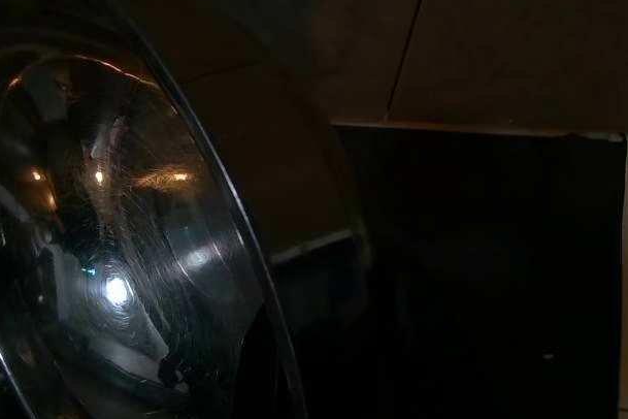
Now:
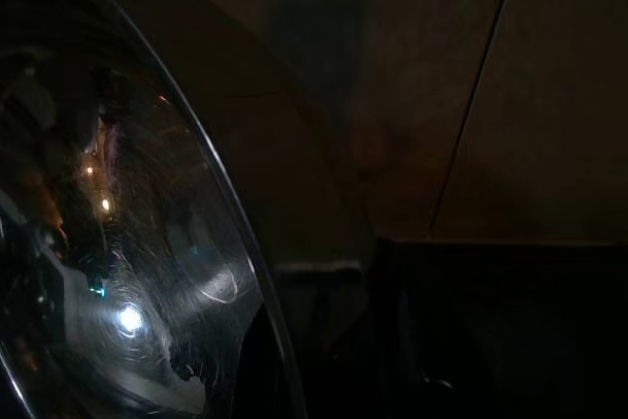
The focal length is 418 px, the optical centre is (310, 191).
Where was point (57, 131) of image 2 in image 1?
moved
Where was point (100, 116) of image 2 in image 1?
moved
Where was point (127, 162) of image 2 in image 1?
moved
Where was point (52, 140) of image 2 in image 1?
moved
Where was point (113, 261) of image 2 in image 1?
moved
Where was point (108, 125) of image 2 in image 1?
moved
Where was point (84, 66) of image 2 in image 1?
moved
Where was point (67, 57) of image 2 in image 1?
moved
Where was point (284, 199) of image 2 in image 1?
on the gripper
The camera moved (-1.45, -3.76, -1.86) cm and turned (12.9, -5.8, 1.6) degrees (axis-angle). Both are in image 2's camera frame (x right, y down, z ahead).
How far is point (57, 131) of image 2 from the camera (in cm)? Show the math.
Same point in image 1: it moved, so can't triangulate
Depth by eye ≈ 14.1 cm
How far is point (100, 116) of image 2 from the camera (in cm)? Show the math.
Same point in image 1: it moved, so can't triangulate
Depth by eye ≈ 13.2 cm
